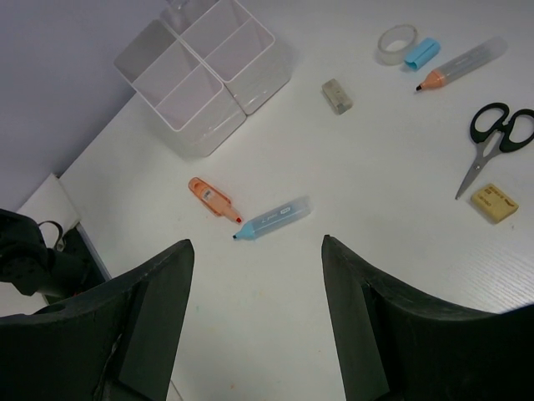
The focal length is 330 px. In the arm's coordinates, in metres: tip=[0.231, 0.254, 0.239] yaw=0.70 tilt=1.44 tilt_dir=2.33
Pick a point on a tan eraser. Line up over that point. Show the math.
Tan eraser: pixel (490, 200)
Where the gripper would land: (355, 329)
Gap right in the image ~ 0.141 m
Gap up in the image ~ 0.097 m
Image right, in the arm's axes = (cos(yaw), sin(yaw)) = (cos(0.70), sin(0.70)) = (0.765, 0.644)
Image up, in the arm's axes = (-sin(yaw), cos(yaw)) = (-0.644, 0.765)
Move = gap right * image right + gap up * image up = 0.141 * (0.765, 0.644) + 0.097 * (-0.644, 0.765) = (0.045, 0.165) m
Target = tip + move = (0.231, 0.254) + (0.045, 0.165) = (0.276, 0.419) m
Length of the move = sqrt(0.045**2 + 0.165**2) = 0.171 m
Already lined up (within 0.02 m)? 0.171 >= 0.02, so no
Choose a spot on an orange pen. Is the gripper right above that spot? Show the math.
Orange pen: pixel (218, 202)
Where the gripper would land: (355, 329)
Gap right in the image ~ -0.154 m
Gap up in the image ~ 0.169 m
Image right, in the arm's axes = (cos(yaw), sin(yaw)) = (cos(0.70), sin(0.70)) = (0.765, 0.644)
Image up, in the arm's axes = (-sin(yaw), cos(yaw)) = (-0.644, 0.765)
Move = gap right * image right + gap up * image up = -0.154 * (0.765, 0.644) + 0.169 * (-0.644, 0.765) = (-0.227, 0.030) m
Target = tip + move = (0.231, 0.254) + (-0.227, 0.030) = (0.004, 0.284) m
Length of the move = sqrt((-0.227)**2 + 0.030**2) = 0.229 m
Lined up (within 0.02 m)? 0.229 >= 0.02, so no
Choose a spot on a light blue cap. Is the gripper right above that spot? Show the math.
Light blue cap: pixel (429, 48)
Where the gripper would land: (355, 329)
Gap right in the image ~ 0.142 m
Gap up in the image ~ 0.308 m
Image right, in the arm's axes = (cos(yaw), sin(yaw)) = (cos(0.70), sin(0.70)) = (0.765, 0.644)
Image up, in the arm's axes = (-sin(yaw), cos(yaw)) = (-0.644, 0.765)
Move = gap right * image right + gap up * image up = 0.142 * (0.765, 0.644) + 0.308 * (-0.644, 0.765) = (-0.090, 0.327) m
Target = tip + move = (0.231, 0.254) + (-0.090, 0.327) = (0.141, 0.581) m
Length of the move = sqrt((-0.090)**2 + 0.327**2) = 0.339 m
Lined up (within 0.02 m)? 0.339 >= 0.02, so no
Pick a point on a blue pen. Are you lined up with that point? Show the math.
Blue pen: pixel (295, 209)
Where the gripper would land: (355, 329)
Gap right in the image ~ -0.048 m
Gap up in the image ~ 0.136 m
Image right, in the arm's axes = (cos(yaw), sin(yaw)) = (cos(0.70), sin(0.70)) = (0.765, 0.644)
Image up, in the arm's axes = (-sin(yaw), cos(yaw)) = (-0.644, 0.765)
Move = gap right * image right + gap up * image up = -0.048 * (0.765, 0.644) + 0.136 * (-0.644, 0.765) = (-0.124, 0.073) m
Target = tip + move = (0.231, 0.254) + (-0.124, 0.073) = (0.107, 0.327) m
Length of the move = sqrt((-0.124)**2 + 0.073**2) = 0.144 m
Lined up (within 0.02 m)? 0.144 >= 0.02, so no
